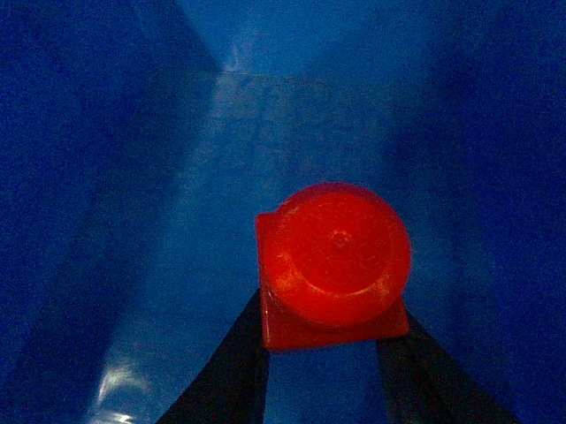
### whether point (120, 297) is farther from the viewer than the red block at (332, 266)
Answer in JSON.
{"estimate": true}

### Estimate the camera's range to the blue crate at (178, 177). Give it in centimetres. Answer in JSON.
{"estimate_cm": 30.0}

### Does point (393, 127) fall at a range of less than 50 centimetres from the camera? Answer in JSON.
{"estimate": true}

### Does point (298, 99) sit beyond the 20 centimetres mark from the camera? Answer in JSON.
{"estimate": true}

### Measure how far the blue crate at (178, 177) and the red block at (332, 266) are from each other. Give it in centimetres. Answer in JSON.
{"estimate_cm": 25.6}

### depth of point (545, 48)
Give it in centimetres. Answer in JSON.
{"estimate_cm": 22.5}

